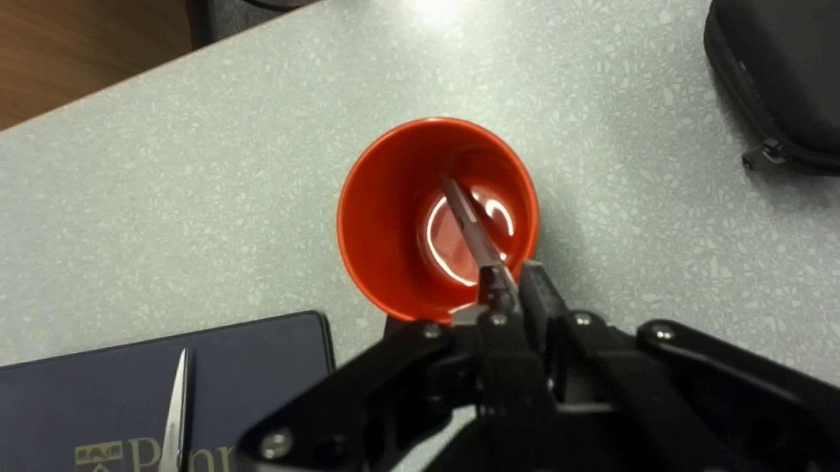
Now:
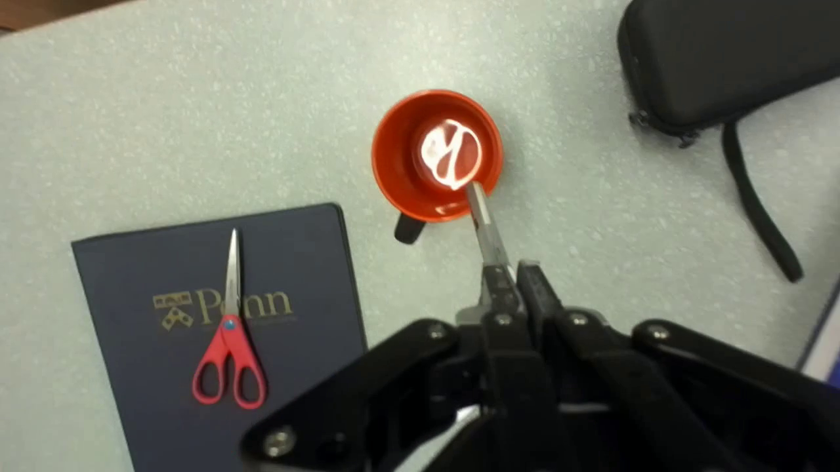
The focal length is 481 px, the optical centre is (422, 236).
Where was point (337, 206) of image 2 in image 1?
[321, 314]
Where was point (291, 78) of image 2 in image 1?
[271, 153]
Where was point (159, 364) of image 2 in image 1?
out of view
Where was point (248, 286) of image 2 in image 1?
[196, 431]
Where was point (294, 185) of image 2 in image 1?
[268, 287]
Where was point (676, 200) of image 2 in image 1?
out of view
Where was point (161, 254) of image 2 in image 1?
[94, 384]
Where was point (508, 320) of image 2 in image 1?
on the gripper
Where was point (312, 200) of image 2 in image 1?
[290, 308]
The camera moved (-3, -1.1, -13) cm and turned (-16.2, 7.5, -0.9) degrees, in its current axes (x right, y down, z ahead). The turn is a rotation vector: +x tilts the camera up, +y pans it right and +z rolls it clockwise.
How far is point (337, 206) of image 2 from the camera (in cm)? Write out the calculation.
Same point in image 1: (321, 314)
Lens distortion: small
Without the rotation = (321, 314) rotated by (16.2, -7.5, 0.9) degrees = (253, 175)
Parallax in x = 253 − 337 = -84 px
Pixels from centre = 253 − 422 = -169 px
Depth = (focal length × move right − pixels from centre × move ahead) / parallax = (481 × (-3) − (-169) × (-13)) / (-84) = (-1443 − 2197) / (-84) = -3640 / (-84) = 43.3 cm
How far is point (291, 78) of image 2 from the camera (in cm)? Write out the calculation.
Same point in image 1: (271, 153)
Lens distortion: small
Without the rotation = (271, 153) rotated by (16.2, -7.5, 0.9) degrees = (181, -11)
Parallax in x = 181 − 291 = -110 px
Pixels from centre = 181 − 422 = -241 px
Depth = (focal length × move right − pixels from centre × move ahead) / parallax = (481 × (-3) − (-241) × (-13)) / (-110) = (-1443 − 3133) / (-110) = -4576 / (-110) = 41.6 cm
